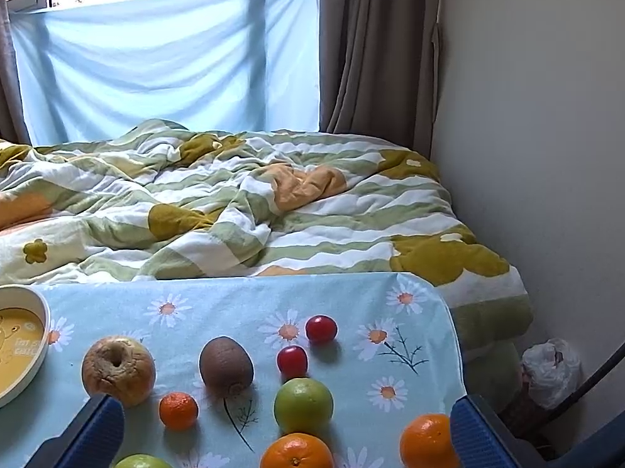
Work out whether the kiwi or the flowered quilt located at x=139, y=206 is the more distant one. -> flowered quilt
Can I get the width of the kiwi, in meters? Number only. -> 0.048
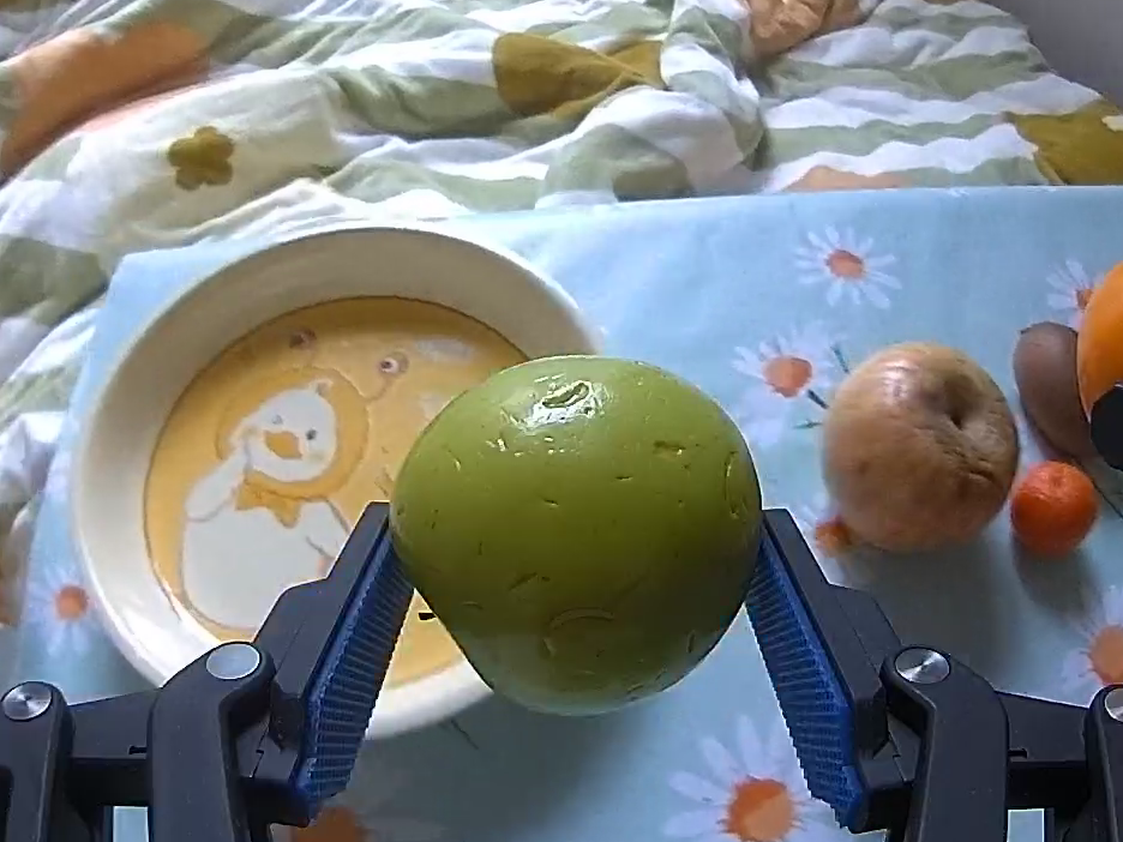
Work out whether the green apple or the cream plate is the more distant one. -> cream plate
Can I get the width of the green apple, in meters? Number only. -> 0.048
